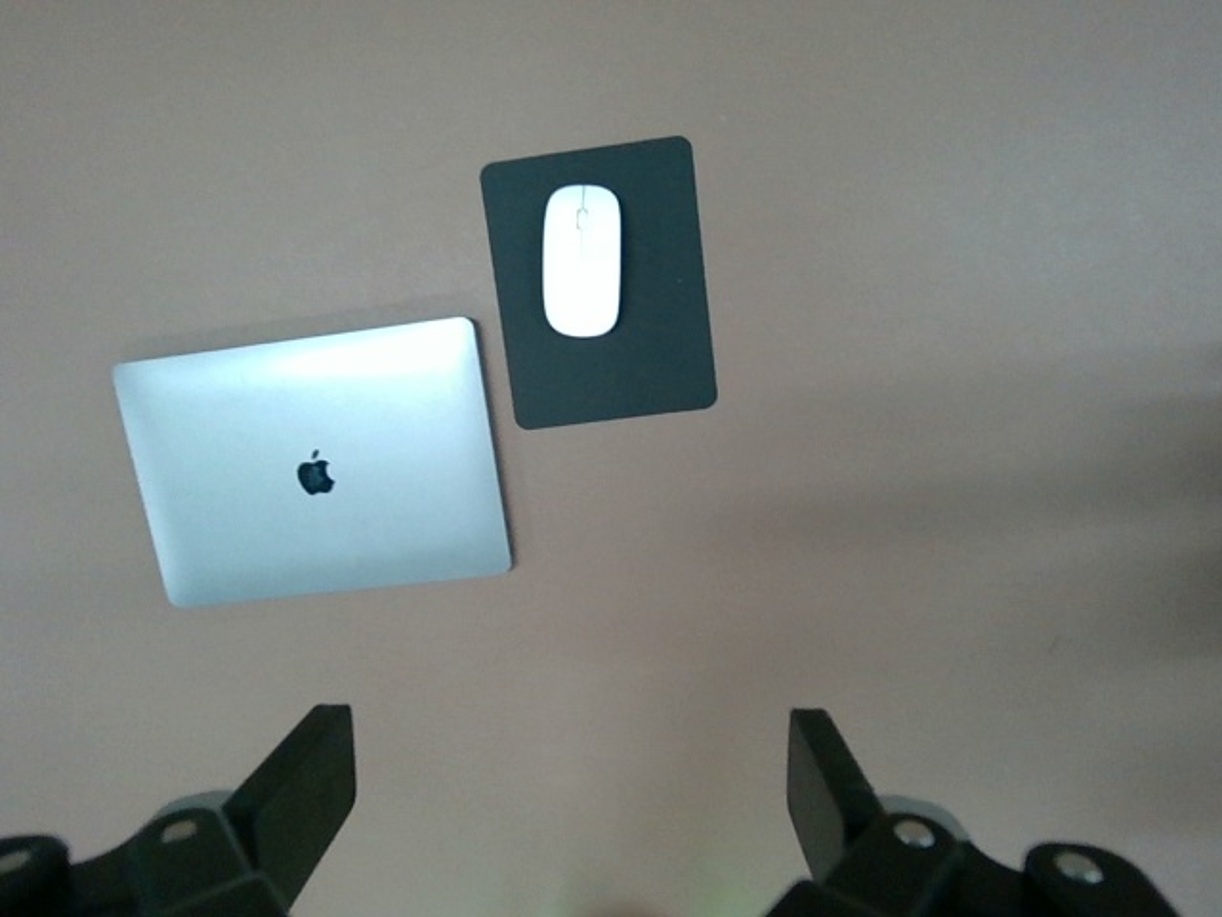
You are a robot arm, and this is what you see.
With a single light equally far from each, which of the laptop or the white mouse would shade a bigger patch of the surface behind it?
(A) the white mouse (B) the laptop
B
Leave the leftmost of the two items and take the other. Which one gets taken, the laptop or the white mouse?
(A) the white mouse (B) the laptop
A
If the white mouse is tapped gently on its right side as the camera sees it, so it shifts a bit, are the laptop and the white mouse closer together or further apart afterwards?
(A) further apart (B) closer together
B
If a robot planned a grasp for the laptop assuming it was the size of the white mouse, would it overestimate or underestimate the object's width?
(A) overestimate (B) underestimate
B
